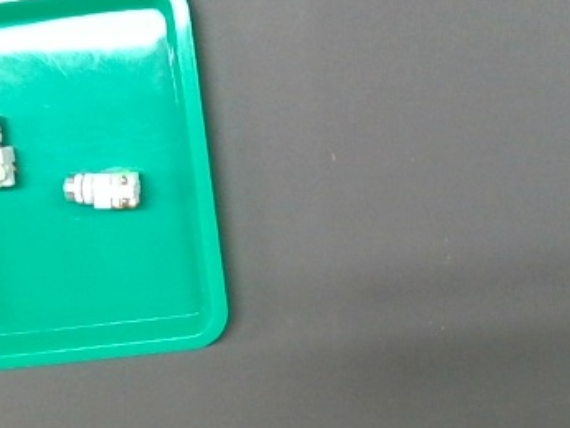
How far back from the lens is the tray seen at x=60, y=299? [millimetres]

Roughly 605 millimetres from the viewpoint.

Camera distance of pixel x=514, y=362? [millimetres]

About 631 millimetres from the camera.

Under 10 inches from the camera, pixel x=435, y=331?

no

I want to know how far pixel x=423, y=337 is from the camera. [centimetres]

Roughly 62.3 centimetres from the viewpoint.

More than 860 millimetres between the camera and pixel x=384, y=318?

no

